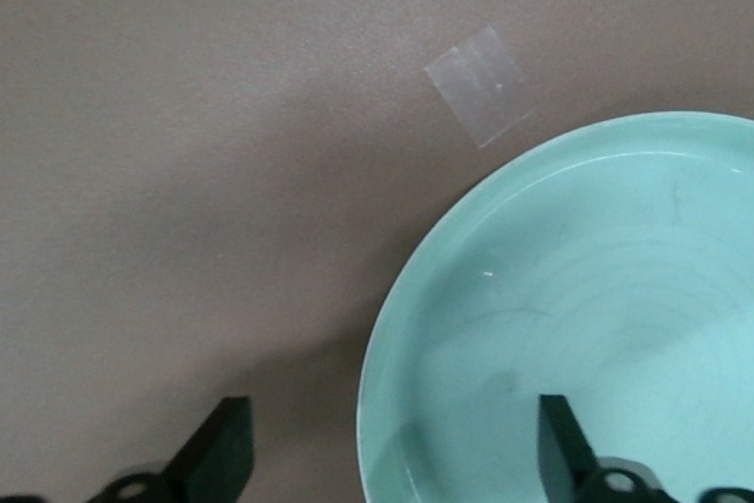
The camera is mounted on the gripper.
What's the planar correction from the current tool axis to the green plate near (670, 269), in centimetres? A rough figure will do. Right: 9 cm; up: 4 cm
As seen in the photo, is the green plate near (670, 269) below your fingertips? No
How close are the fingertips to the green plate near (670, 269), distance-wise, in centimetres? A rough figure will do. Approx. 10 cm
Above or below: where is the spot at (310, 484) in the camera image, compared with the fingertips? Below
